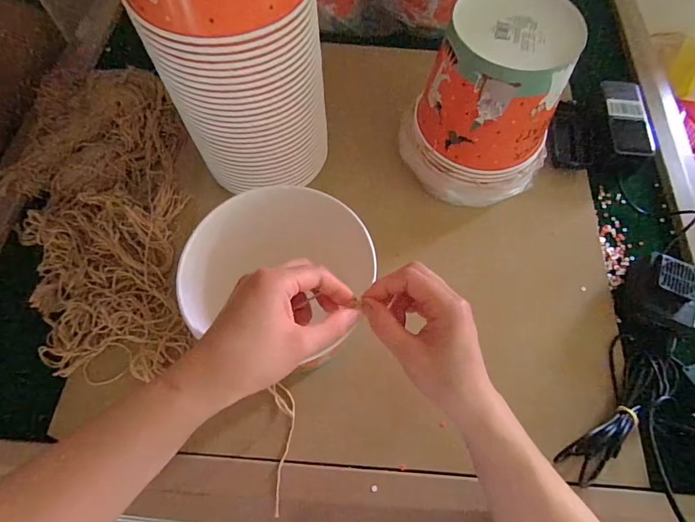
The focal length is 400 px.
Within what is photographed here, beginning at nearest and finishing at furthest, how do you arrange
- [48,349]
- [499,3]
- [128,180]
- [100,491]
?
1. [100,491]
2. [499,3]
3. [48,349]
4. [128,180]

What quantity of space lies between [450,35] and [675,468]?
47.2 centimetres

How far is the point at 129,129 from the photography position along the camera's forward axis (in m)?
0.530

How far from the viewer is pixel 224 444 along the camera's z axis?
41.1 centimetres

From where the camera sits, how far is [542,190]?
1.732 ft

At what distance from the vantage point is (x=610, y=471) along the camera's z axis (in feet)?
1.341

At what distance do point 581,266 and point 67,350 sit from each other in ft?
1.937

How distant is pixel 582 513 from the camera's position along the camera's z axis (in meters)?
0.297

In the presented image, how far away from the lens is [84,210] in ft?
1.585

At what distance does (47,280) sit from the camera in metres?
0.475

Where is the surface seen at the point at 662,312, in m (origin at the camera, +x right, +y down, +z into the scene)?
(0.347, 0.056, 0.429)

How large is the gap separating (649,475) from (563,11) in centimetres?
47.0

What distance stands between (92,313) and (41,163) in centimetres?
22.5

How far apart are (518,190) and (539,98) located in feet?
0.487

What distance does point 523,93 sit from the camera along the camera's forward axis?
37.5cm

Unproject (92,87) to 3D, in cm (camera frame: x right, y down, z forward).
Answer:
(-32.9, -22.6, 53.9)

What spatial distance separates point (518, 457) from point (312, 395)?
21.3 centimetres

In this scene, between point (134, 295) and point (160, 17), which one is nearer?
point (160, 17)

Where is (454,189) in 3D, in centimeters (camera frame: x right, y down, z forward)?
(13.5, -9.0, 49.6)

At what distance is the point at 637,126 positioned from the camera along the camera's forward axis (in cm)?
52.5

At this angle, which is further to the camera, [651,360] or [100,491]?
[651,360]

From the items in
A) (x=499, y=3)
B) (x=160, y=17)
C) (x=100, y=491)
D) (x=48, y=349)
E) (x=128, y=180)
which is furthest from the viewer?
(x=128, y=180)
